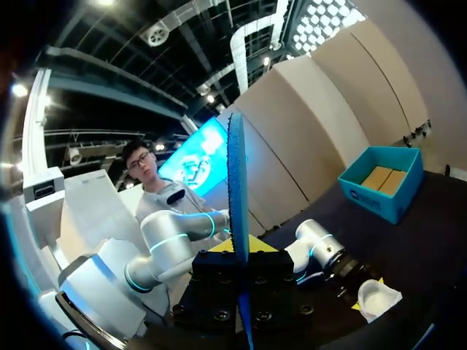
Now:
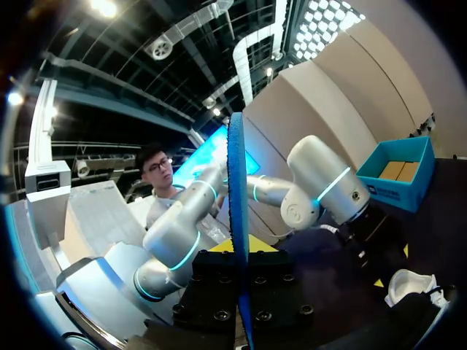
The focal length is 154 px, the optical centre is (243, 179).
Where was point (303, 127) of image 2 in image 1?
[295, 121]
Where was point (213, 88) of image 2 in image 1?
[208, 75]
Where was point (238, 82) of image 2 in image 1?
[233, 70]
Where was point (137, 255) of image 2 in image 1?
[127, 249]
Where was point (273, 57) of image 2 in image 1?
[271, 47]
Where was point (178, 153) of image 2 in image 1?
[170, 139]
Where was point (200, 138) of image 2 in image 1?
[193, 125]
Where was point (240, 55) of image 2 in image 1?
[237, 43]
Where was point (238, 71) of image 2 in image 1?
[235, 59]
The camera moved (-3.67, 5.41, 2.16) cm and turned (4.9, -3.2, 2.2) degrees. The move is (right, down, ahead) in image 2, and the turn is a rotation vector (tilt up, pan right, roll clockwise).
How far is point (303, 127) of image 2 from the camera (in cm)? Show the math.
Same point in image 1: (295, 121)
Lens distortion: too large to triangulate
Depth ≈ 158.9 cm
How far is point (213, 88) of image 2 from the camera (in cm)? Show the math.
Same point in image 1: (208, 75)
Lens distortion: too large to triangulate
Depth ≈ 595.7 cm
